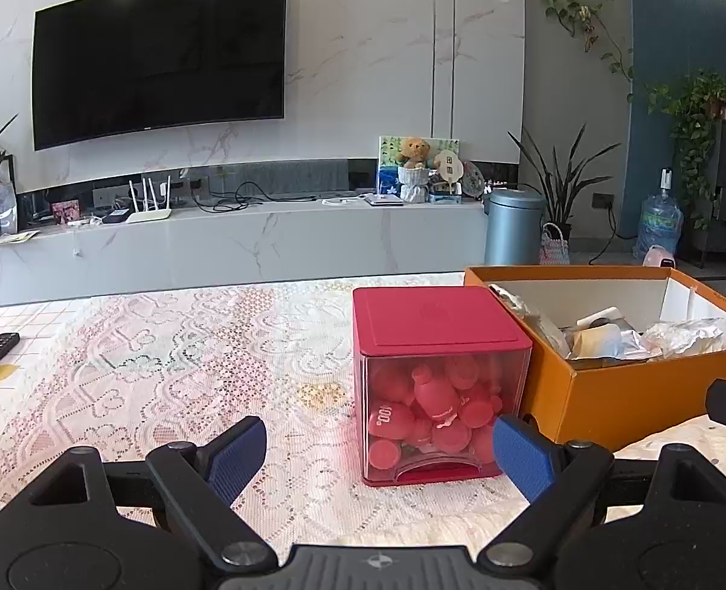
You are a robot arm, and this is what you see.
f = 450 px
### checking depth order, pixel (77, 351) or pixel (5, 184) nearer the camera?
Pixel (77, 351) is closest.

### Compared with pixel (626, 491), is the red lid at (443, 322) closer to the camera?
no

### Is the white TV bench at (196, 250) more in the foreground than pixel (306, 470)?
no

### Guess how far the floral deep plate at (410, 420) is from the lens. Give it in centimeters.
I can't find the floral deep plate in this picture.

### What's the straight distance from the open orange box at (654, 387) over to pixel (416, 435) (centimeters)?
Best guess: 17.6 centimeters.

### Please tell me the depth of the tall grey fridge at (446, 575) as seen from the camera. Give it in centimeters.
No tall grey fridge in view, so I can't say.

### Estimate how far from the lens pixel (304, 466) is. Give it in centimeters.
Roughly 33.2 centimeters from the viewpoint.

